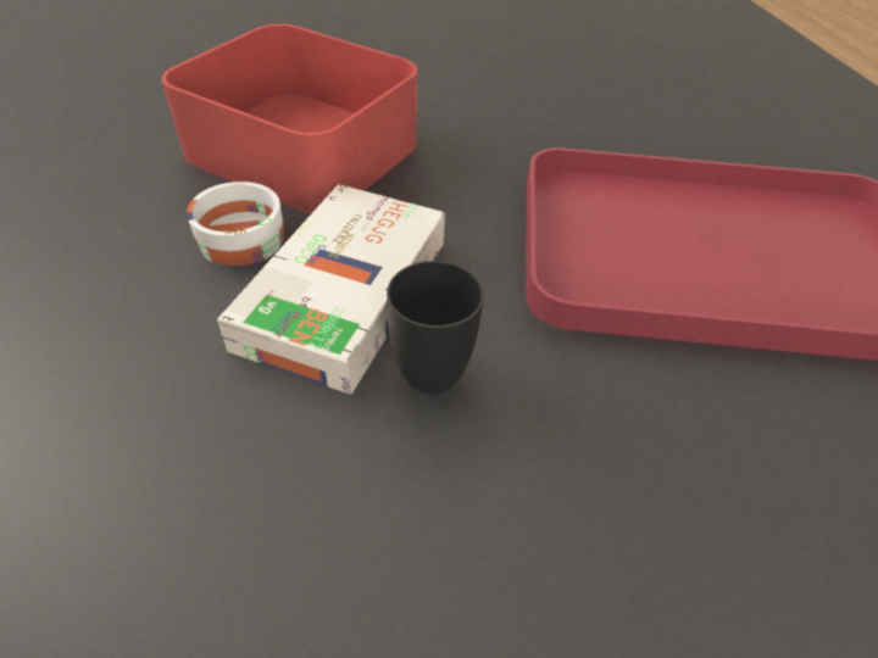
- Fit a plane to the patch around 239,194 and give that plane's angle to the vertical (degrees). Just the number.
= 1
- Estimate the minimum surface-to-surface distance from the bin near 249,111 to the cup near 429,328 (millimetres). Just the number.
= 136
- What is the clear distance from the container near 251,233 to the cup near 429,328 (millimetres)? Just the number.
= 118
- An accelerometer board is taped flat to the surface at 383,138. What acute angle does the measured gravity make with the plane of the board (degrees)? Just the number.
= 0
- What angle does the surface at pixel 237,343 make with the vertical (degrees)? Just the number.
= 0
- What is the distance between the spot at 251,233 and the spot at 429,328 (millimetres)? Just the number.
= 159
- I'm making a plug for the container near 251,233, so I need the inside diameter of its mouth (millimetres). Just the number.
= 51
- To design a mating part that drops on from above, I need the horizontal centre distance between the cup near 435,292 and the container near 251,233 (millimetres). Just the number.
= 169
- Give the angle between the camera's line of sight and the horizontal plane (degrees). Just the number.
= 47
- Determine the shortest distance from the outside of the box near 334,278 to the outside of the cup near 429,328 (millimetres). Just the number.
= 12
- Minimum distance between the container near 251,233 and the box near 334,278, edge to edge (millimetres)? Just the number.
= 20
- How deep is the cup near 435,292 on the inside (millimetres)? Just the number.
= 58
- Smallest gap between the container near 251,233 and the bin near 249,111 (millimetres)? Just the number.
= 18
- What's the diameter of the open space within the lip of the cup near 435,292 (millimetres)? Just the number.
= 44
